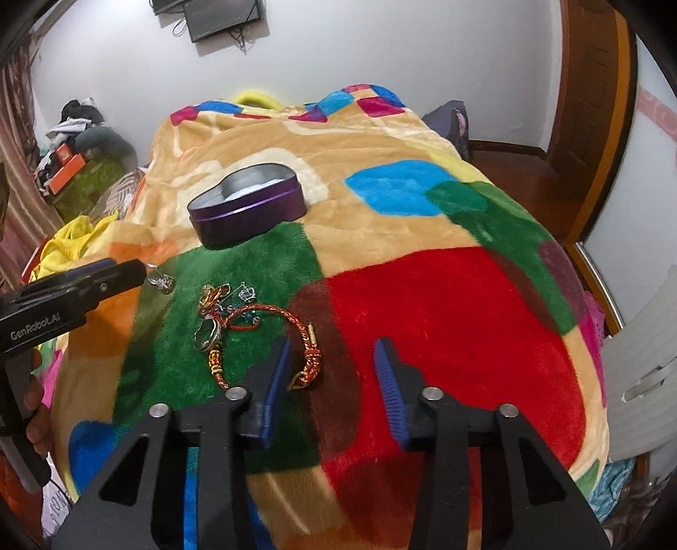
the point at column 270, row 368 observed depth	9.1 centimeters
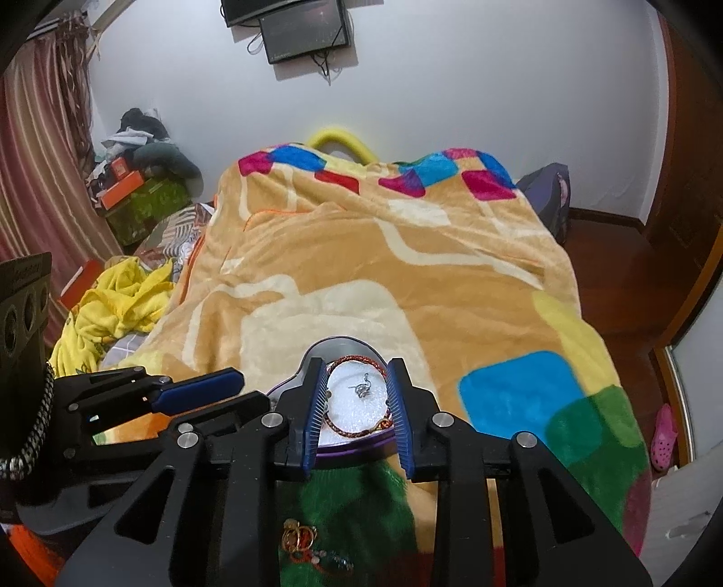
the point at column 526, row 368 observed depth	18.9 centimeters
